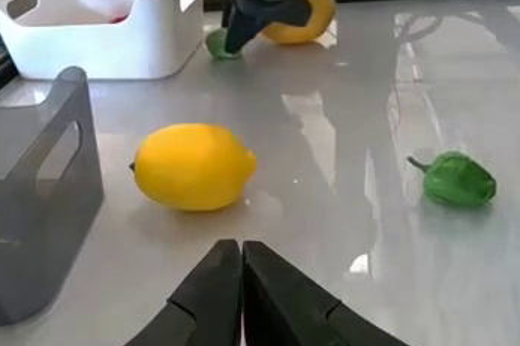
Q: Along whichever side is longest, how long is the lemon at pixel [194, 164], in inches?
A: 2.8in
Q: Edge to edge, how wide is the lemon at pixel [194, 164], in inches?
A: 1.9in
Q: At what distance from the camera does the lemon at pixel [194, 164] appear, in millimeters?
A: 263mm
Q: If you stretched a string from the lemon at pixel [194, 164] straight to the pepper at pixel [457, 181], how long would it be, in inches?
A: 5.5in
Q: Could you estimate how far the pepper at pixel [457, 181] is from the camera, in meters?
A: 0.255m
